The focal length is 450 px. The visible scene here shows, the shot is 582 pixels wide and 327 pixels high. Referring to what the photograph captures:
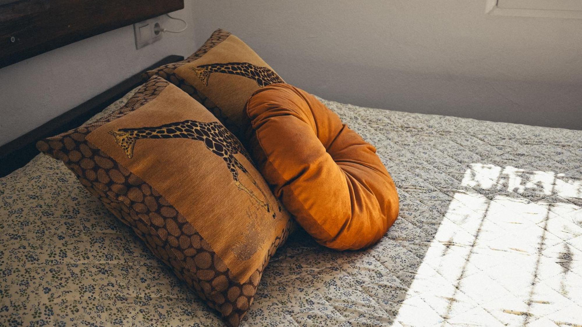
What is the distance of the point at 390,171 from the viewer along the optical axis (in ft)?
4.73

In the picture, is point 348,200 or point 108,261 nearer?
point 108,261

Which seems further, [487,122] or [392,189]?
[487,122]

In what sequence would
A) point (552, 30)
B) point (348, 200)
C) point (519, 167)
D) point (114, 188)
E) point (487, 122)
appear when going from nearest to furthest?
point (114, 188) → point (348, 200) → point (519, 167) → point (487, 122) → point (552, 30)

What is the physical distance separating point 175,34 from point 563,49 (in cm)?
183

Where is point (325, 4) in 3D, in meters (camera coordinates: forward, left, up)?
(2.32, -0.17, 0.81)

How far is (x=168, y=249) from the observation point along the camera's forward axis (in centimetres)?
83

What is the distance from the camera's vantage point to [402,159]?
151 centimetres

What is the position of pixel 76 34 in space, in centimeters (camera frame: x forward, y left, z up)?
(125, 59, 36)

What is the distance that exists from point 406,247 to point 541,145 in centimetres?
82

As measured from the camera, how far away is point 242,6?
2.38 m

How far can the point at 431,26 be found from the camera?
7.33ft

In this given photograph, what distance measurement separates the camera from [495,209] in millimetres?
1251

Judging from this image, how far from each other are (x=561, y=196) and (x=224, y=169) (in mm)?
1005

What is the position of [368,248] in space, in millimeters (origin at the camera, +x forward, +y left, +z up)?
(1112, -190, -207)

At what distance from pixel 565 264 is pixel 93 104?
1.34 metres

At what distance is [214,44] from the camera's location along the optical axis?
141cm

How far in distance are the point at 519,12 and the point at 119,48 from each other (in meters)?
1.79

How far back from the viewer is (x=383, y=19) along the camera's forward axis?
2.28m

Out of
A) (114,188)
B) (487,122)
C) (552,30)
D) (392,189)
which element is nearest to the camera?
(114,188)

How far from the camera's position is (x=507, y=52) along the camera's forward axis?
2.20 metres

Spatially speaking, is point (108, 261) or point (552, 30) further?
point (552, 30)

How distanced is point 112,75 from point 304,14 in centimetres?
114
